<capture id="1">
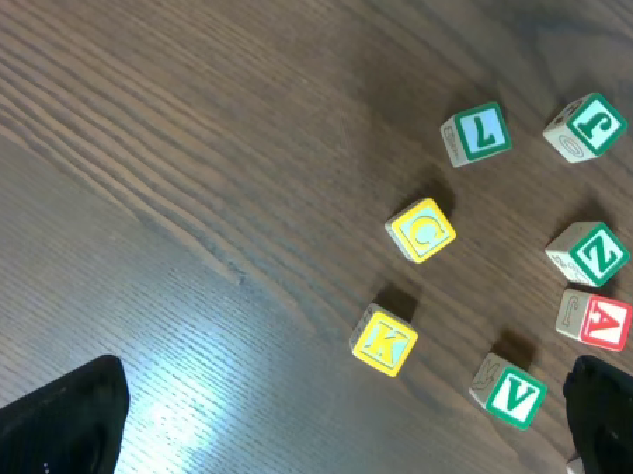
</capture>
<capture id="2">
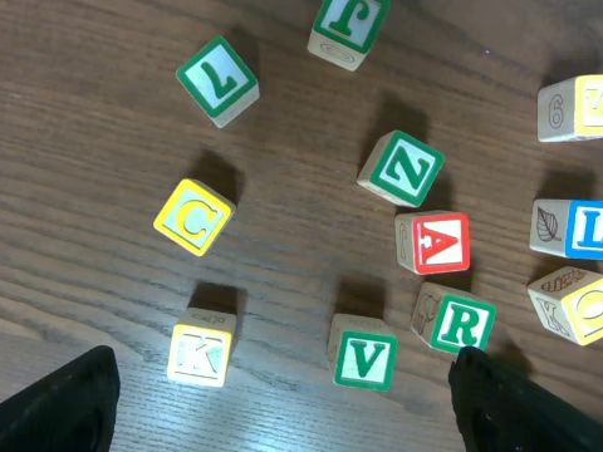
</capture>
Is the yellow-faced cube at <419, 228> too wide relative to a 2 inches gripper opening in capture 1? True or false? False
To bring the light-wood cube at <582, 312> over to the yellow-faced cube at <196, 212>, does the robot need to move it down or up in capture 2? Up
